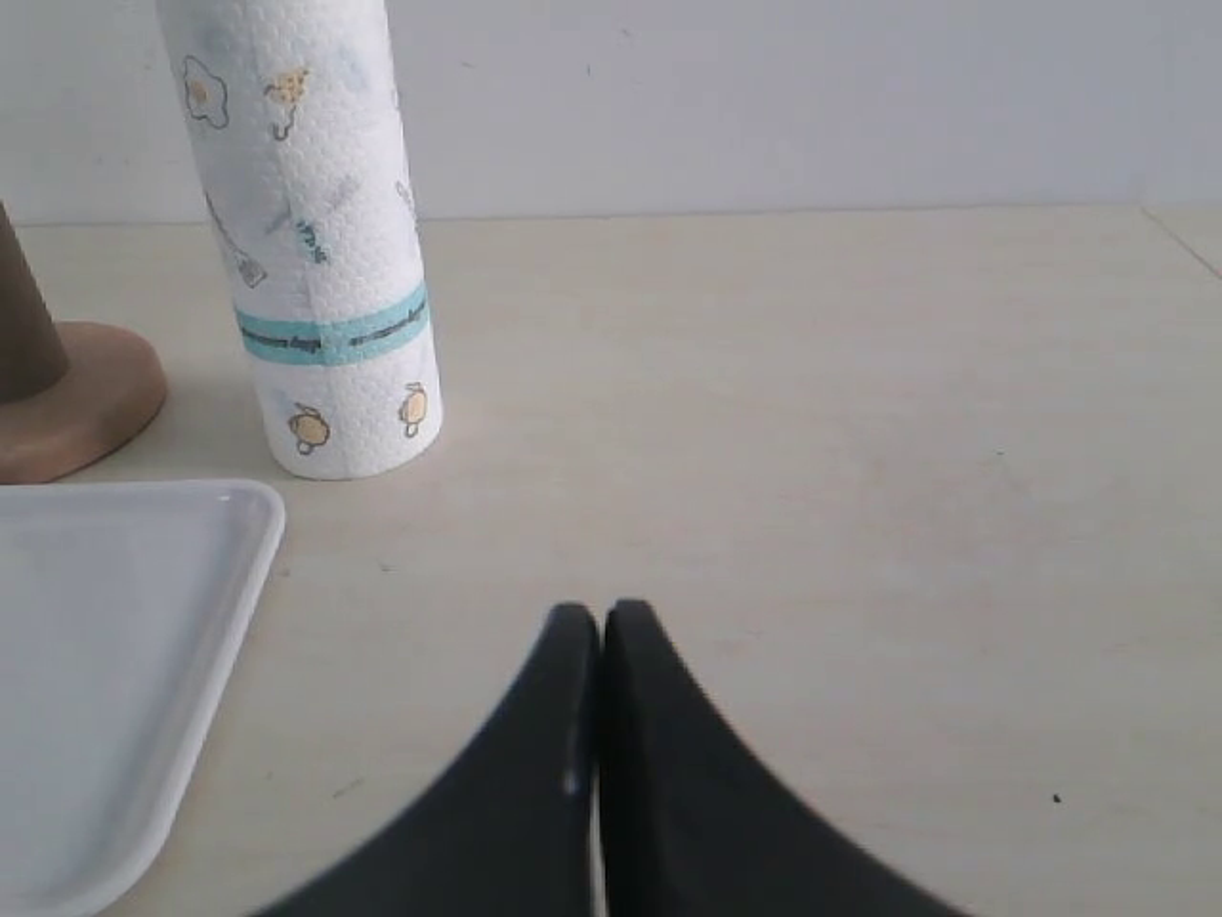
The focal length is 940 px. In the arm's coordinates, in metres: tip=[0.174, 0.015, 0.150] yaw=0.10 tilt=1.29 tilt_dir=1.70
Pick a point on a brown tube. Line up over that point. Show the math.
Brown tube: at (31, 352)
Where the gripper would land: below the image
Gap right in the image ≈ -0.284 m
Gap up in the image ≈ 0.309 m
Image right, in the arm's axes = (cos(yaw), sin(yaw)) = (cos(0.10), sin(0.10)) = (0.995, 0.100)
Image up, in the arm's axes = (-sin(yaw), cos(yaw)) = (-0.100, 0.995)
Move = gap right × image right + gap up × image up = -0.284 × (0.995, 0.100) + 0.309 × (-0.100, 0.995) = (-0.313, 0.279) m
Goal = tip + move = (0.174, 0.015) + (-0.313, 0.279) = (-0.139, 0.294) m
Distance to move = √((-0.313)² + 0.279²) = 0.419 m
Already lined up (within 0.02 m)? 0.419 ≥ 0.02, so no
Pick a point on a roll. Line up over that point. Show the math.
Roll: at (287, 81)
Where the gripper would land: below the image
Gap right in the image ≈ -0.112 m
Gap up in the image ≈ 0.262 m
Image right, in the arm's axes = (cos(yaw), sin(yaw)) = (cos(0.10), sin(0.10)) = (0.995, 0.100)
Image up, in the arm's axes = (-sin(yaw), cos(yaw)) = (-0.100, 0.995)
Move = gap right × image right + gap up × image up = -0.112 × (0.995, 0.100) + 0.262 × (-0.100, 0.995) = (-0.138, 0.249) m
Goal = tip + move = (0.174, 0.015) + (-0.138, 0.249) = (0.036, 0.264) m
Distance to move = √((-0.138)² + 0.249²) = 0.285 m
Already lined up (within 0.02 m)? 0.285 ≥ 0.02, so no
